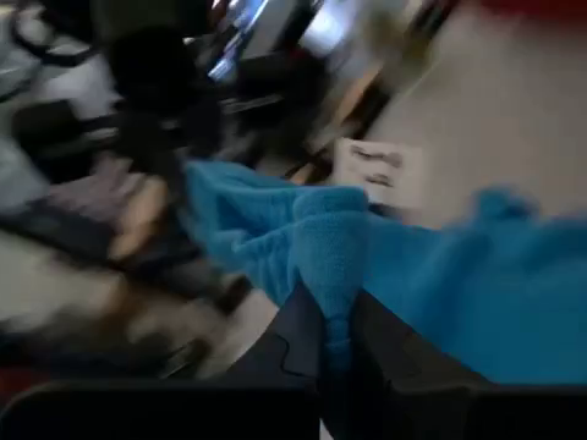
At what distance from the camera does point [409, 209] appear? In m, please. 0.538 metres.
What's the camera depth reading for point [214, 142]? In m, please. 0.266 metres.
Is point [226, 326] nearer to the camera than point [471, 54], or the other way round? Point [471, 54].
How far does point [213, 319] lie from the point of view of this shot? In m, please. 0.784 metres.
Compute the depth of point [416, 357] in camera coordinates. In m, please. 0.062 metres.
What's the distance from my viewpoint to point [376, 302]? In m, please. 0.085 metres.
